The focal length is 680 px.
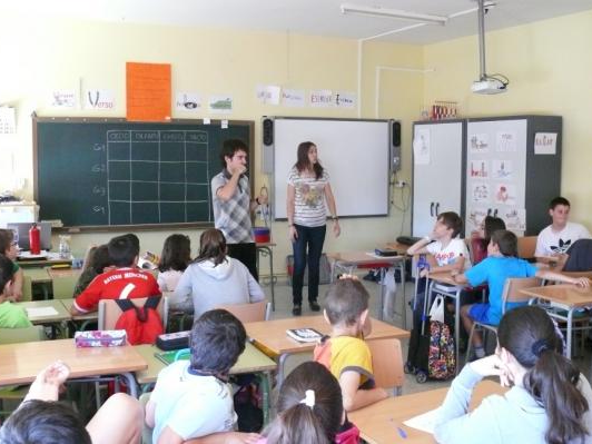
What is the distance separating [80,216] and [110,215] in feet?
0.99

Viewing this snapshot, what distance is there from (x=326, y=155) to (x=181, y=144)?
174 cm

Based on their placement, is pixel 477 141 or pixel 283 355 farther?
pixel 477 141

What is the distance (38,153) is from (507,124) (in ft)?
15.2

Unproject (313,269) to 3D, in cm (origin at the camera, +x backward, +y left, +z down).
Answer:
(-642, -16, 45)

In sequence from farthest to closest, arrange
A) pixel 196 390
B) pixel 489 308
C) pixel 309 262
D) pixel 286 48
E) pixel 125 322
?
pixel 286 48
pixel 309 262
pixel 489 308
pixel 125 322
pixel 196 390

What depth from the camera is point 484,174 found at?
7.04 m

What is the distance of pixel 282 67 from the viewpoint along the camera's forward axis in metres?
7.60

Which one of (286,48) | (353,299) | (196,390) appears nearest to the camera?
(196,390)

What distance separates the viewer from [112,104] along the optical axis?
6825 millimetres

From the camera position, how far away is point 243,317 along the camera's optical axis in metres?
3.59

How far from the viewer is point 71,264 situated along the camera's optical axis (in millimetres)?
5128

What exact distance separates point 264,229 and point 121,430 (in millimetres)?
4992

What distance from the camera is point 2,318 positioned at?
10.7 feet

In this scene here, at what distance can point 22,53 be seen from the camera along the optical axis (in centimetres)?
646

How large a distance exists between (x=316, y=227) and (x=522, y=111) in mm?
2560

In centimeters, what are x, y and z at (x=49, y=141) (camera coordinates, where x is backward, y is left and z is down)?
(-660, 243, -79)

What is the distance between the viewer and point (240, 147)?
4.98 meters

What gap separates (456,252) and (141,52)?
3.85 meters

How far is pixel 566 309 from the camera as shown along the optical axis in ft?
13.7

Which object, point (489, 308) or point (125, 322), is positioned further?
point (489, 308)

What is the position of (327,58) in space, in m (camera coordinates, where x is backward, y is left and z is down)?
(-7.83, -0.37, -1.89)

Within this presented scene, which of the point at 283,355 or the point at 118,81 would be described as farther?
the point at 118,81
